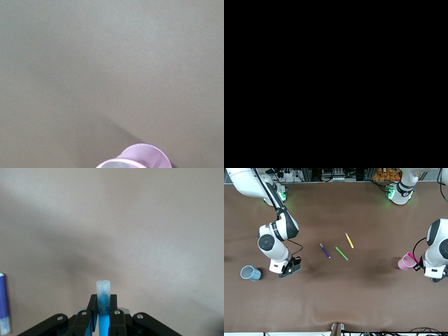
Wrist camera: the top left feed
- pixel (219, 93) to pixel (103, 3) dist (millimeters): 197
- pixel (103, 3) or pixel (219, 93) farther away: pixel (103, 3)
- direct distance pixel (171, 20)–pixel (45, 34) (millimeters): 187
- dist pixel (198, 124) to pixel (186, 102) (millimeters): 33
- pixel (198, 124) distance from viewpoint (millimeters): 341
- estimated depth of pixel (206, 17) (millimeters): 340
